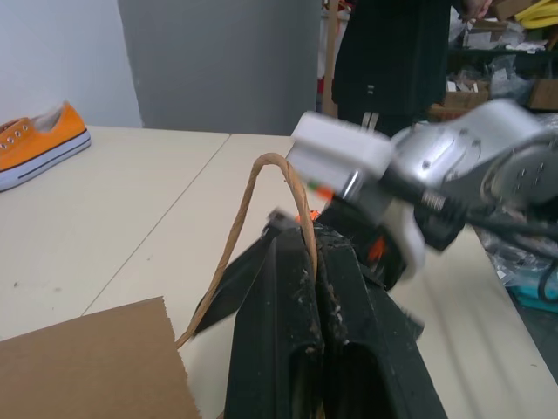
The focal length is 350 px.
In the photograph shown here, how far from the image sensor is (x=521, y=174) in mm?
200

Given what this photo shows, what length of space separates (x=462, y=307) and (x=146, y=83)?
0.96m

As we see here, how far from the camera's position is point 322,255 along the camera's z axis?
72mm

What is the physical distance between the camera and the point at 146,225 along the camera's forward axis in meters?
0.42

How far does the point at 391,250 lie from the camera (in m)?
0.17

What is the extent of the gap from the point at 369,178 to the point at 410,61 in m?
0.88

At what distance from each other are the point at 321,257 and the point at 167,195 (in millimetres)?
438

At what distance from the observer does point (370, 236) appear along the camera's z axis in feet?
0.55

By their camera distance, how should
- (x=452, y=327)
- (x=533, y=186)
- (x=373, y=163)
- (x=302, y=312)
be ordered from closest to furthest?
(x=302, y=312) → (x=373, y=163) → (x=533, y=186) → (x=452, y=327)

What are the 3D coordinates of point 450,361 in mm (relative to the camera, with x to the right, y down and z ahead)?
(132, 113, 261)

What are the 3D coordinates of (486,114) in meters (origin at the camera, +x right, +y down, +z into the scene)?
(0.127, -0.060, 0.207)

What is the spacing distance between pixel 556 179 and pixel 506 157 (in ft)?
0.12

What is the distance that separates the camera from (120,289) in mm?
329

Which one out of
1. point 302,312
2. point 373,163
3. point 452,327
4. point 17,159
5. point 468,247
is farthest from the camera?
point 17,159

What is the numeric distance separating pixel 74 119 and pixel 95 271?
15.39 inches

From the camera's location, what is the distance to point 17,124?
20.73 inches

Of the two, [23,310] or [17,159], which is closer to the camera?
[23,310]

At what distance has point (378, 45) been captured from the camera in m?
0.87

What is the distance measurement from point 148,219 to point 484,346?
37.3cm

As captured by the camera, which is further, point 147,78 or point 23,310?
point 147,78

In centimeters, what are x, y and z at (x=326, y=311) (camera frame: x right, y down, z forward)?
(0.9, 1.7, 6.1)

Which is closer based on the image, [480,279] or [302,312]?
[302,312]

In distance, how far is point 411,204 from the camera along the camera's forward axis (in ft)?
0.43
